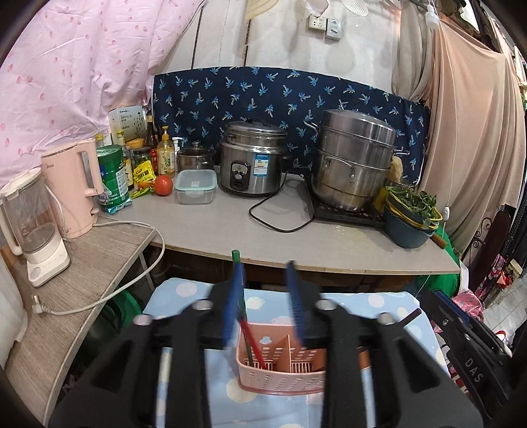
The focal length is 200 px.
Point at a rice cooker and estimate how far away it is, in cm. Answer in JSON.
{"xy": [253, 146], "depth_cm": 65.6}
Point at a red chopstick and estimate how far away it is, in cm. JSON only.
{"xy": [244, 324], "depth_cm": 20.2}
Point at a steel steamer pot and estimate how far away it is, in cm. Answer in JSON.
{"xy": [354, 147], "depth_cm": 54.5}
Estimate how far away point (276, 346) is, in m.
0.24
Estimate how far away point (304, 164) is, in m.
1.00
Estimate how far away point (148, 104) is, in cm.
83.7
